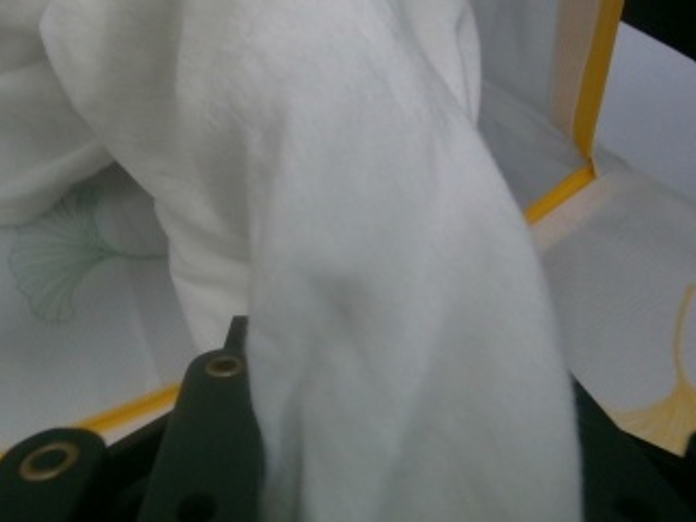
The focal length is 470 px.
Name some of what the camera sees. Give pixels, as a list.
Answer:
- white garment (388, 327)

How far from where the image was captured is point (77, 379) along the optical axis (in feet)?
0.449

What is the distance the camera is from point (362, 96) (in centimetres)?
7.9

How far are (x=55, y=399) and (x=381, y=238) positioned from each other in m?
0.117

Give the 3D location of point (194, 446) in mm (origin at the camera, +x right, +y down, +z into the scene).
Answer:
(-20, 24, 59)

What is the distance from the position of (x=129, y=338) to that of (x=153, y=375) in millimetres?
15

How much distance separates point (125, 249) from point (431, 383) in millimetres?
132

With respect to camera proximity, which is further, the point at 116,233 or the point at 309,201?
the point at 116,233

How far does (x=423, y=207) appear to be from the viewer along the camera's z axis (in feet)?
0.253

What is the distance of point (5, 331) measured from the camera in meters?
0.139

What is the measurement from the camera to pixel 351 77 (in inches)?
3.13

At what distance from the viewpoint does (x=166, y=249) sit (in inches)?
6.61

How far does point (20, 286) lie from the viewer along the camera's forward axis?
14.8 centimetres

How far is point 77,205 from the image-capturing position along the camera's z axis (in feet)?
0.548

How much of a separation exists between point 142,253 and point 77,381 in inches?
1.93

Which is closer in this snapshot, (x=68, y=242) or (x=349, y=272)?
(x=349, y=272)

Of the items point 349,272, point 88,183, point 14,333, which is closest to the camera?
point 349,272

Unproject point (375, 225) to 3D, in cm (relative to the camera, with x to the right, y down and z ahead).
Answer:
(0.4, -0.6, 7.7)
